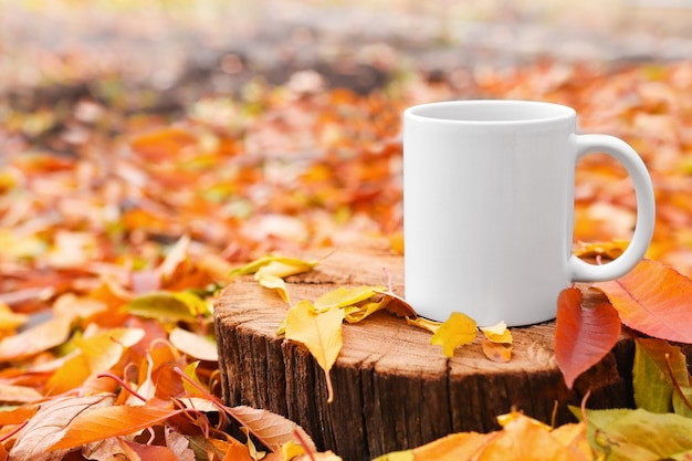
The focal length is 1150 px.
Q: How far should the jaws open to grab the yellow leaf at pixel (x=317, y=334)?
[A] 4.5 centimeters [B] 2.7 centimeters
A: [B]
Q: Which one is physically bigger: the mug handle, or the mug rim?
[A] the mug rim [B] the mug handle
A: [A]
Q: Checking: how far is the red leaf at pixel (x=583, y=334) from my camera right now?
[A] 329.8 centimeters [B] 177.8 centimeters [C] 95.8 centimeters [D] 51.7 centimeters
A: [D]
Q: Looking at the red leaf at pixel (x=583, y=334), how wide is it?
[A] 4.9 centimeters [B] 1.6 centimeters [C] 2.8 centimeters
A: [C]
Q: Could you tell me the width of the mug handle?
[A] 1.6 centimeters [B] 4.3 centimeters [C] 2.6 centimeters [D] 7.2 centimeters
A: [B]
